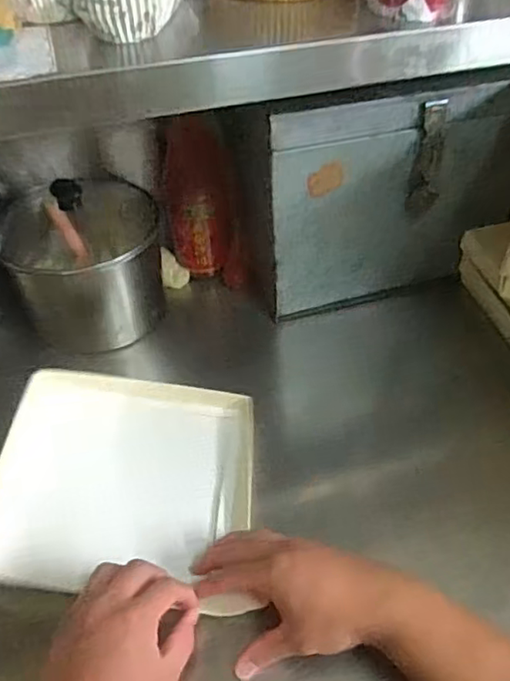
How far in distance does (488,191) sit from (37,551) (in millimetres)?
654

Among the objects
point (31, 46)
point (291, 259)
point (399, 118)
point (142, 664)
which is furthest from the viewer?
point (291, 259)

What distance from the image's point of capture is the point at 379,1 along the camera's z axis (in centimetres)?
57.4

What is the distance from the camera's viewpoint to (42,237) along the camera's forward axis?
80.6 cm

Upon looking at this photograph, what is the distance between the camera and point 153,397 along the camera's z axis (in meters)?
0.61

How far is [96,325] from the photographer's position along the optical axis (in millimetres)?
744

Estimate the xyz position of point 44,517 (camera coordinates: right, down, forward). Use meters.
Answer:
(-0.191, 0.165, 0.535)

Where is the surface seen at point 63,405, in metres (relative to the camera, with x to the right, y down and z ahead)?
(-0.186, 0.070, 0.595)

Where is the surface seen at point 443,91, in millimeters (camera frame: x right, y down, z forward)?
(193, -242, 648)

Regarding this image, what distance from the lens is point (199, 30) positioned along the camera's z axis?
2.072ft

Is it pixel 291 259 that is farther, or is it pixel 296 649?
pixel 291 259

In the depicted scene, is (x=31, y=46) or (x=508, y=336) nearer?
(x=31, y=46)

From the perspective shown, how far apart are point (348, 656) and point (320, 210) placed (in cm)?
45.8

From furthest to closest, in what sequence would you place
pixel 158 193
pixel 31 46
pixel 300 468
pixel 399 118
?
pixel 300 468 > pixel 158 193 > pixel 399 118 > pixel 31 46

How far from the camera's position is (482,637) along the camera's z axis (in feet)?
1.28

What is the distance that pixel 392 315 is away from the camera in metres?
0.87

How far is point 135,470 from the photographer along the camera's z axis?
56.8 centimetres

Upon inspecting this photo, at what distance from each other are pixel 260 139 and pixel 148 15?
15.5 centimetres

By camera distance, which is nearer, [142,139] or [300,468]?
[142,139]

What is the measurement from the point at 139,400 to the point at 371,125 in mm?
362

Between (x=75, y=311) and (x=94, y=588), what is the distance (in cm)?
37.4

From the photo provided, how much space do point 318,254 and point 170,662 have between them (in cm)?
47.1

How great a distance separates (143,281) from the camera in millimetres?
748
